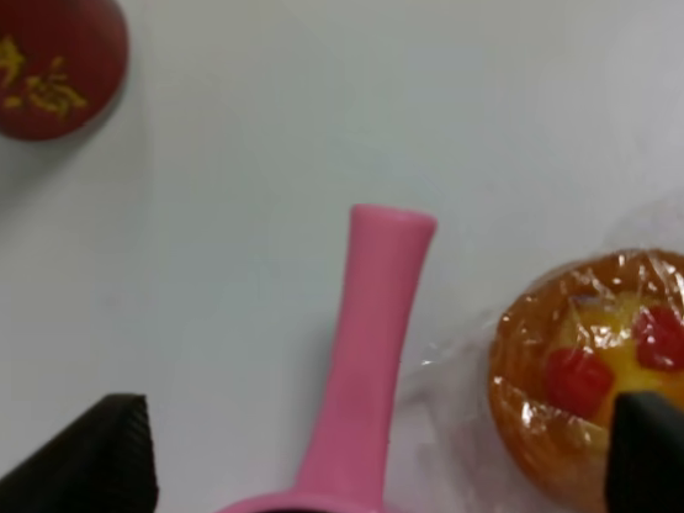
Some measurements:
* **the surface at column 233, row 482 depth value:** 0.235 m
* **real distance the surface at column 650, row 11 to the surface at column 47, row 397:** 0.235 m
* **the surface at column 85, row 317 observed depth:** 0.254 m
